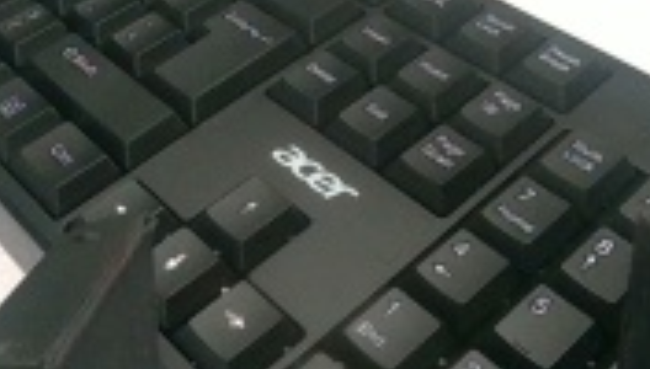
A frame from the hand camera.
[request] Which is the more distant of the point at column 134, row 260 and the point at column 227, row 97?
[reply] point at column 227, row 97
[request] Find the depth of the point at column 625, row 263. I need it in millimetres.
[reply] 151
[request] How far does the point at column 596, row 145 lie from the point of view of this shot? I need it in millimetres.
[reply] 170
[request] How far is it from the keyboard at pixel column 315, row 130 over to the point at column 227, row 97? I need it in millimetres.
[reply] 25
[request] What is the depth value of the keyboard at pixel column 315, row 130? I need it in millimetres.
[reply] 185
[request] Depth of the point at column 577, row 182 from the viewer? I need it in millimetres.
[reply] 163
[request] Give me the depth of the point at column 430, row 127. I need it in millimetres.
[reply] 183
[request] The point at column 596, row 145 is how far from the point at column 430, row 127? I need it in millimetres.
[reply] 36
